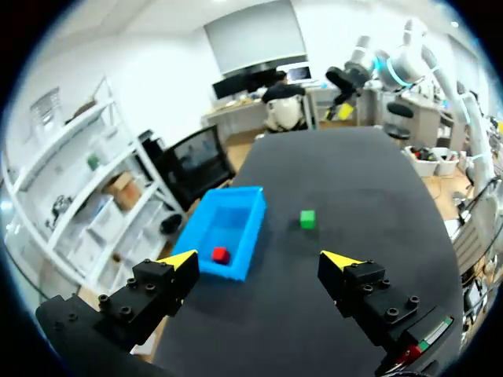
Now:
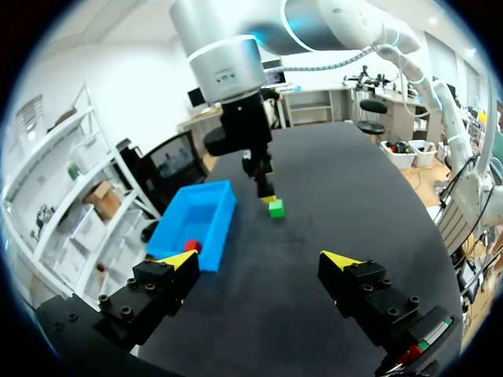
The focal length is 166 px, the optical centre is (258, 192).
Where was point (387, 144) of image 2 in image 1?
[411, 150]
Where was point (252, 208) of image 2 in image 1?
[282, 216]
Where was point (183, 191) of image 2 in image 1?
[212, 193]
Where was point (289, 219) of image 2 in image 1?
[320, 232]
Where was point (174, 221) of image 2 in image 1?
[201, 224]
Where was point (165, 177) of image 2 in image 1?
[187, 170]
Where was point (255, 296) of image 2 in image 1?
[281, 308]
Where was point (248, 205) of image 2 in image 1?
[278, 212]
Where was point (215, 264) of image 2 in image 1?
[243, 273]
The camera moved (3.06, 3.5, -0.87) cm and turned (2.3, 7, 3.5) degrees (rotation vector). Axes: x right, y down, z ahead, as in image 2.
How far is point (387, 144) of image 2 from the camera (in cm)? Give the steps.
Match in image 1: (411, 150)
Lens distortion: too large to triangulate
Estimated depth ~ 146.6 cm
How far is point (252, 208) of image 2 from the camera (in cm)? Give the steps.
Match in image 1: (282, 216)
Lens distortion: small
With the camera's turn undone = (282, 216) rotated by (-2.3, -7, -3.5) degrees = (263, 222)
Parallax in y = 222 - 208 = 14 px
Pixels from centre = 222 - 192 = 30 px
Depth = (focal length * move down - pixels from centre * move ahead) / parallax = (166 * 3.5 - 30 * (-0.87)) / 14 = (581 - (-26.1)) / 14 = 607.1 / 14 = 43.4 cm
